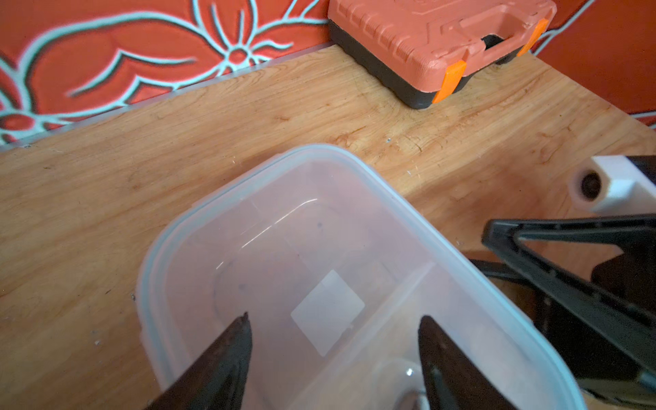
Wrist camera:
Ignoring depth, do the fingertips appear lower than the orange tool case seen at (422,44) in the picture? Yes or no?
yes
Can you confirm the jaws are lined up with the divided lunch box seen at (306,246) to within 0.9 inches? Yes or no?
no
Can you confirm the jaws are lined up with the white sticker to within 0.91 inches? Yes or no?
no
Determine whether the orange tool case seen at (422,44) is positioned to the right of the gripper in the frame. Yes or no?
yes
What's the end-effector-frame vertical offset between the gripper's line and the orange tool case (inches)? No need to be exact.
up 4 inches
